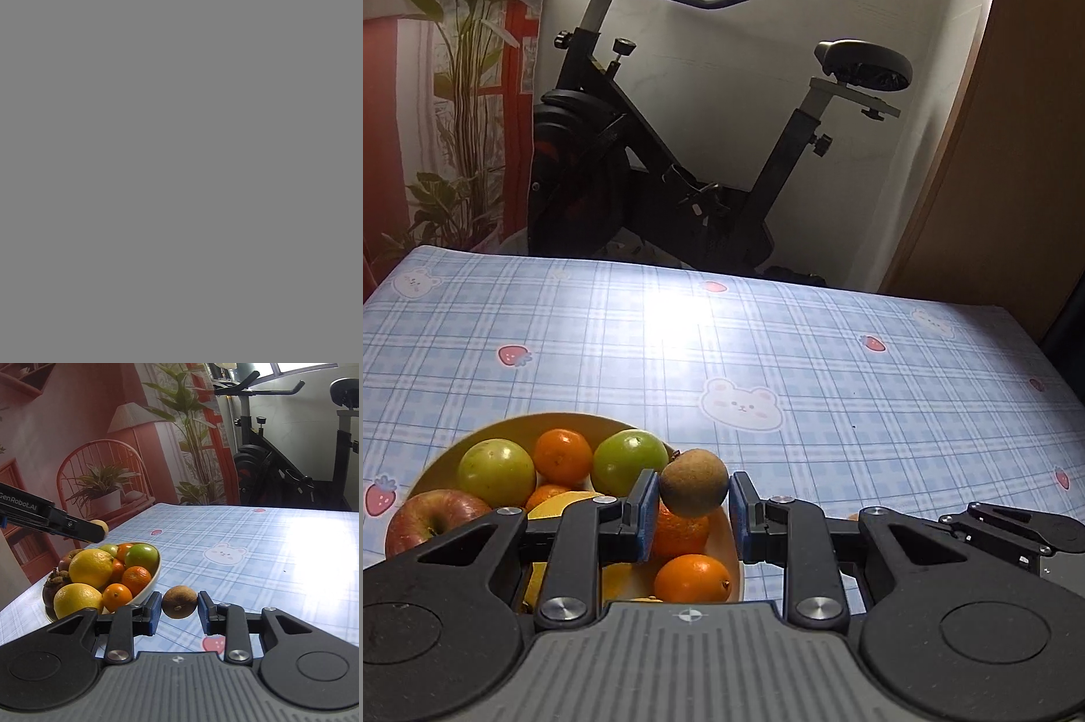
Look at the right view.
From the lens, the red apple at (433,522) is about 154 millimetres away.
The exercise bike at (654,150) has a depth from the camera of 938 millimetres.
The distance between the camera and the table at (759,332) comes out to 408 millimetres.
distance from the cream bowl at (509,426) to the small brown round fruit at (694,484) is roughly 157 millimetres
